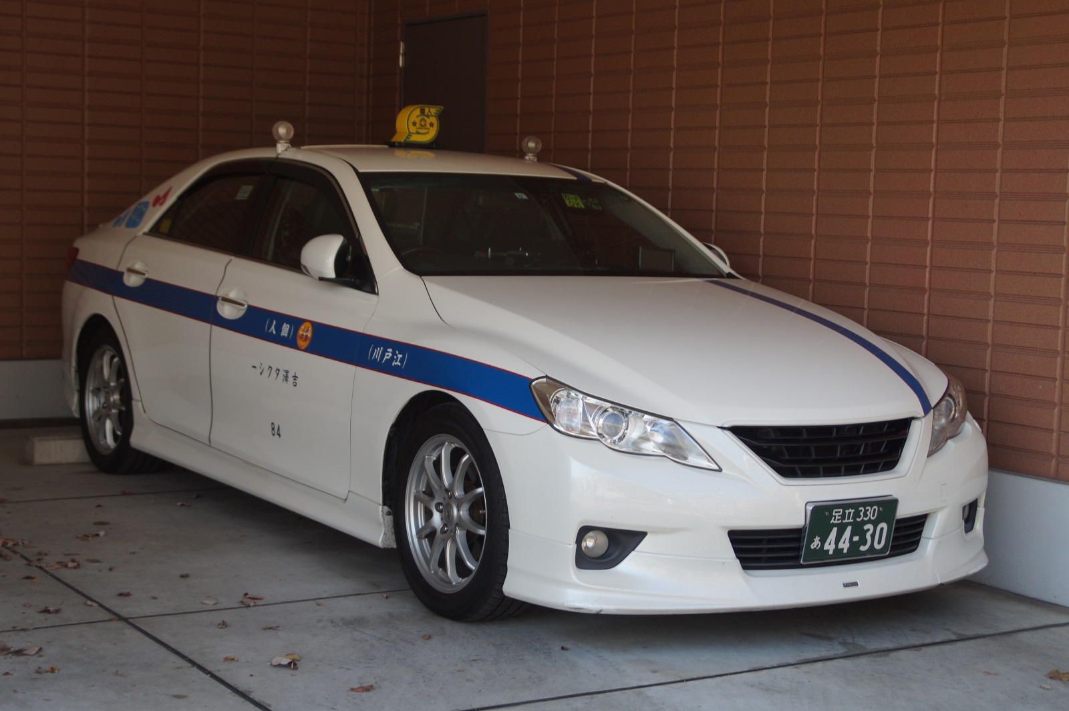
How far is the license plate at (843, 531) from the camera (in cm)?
425.1
